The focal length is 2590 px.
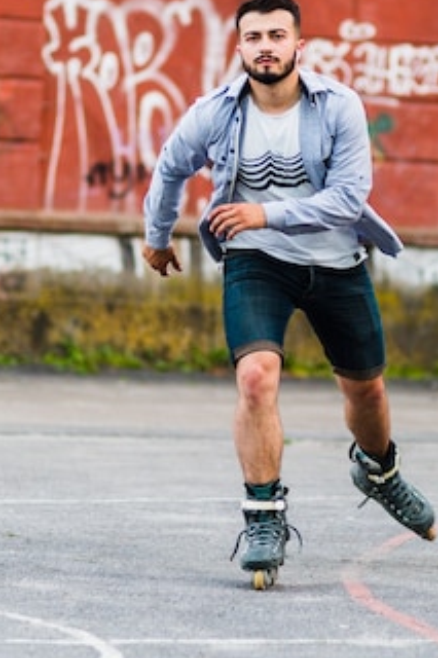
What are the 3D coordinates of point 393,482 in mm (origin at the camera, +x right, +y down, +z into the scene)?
(591, 518, 8760)

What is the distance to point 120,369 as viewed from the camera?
1811 centimetres

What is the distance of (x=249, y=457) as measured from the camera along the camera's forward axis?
810cm

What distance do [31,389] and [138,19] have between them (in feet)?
10.1

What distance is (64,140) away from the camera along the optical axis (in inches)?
724

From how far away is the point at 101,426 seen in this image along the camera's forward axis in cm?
1455

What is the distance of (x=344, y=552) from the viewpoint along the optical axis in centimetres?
900

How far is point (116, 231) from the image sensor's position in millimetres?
18168

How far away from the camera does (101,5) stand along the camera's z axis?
1832 centimetres

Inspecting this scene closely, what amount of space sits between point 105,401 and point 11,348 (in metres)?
1.90

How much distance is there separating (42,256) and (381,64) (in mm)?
2840

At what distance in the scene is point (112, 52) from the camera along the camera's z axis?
60.4 ft

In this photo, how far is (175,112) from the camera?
60.7 ft

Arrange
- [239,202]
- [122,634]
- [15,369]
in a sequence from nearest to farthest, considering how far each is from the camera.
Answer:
[122,634] < [239,202] < [15,369]

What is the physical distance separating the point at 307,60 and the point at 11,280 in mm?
2642

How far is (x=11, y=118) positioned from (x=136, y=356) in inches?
74.5

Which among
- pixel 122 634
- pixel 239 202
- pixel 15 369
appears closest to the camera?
pixel 122 634

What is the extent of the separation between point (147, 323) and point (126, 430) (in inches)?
153

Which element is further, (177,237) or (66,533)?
(177,237)

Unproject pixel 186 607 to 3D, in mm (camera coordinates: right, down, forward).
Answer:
(-94, 802, 7495)

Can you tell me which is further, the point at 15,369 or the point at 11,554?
the point at 15,369

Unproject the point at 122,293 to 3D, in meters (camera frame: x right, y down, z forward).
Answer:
(-0.68, -0.25, 18.19)

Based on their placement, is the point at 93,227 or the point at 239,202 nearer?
the point at 239,202
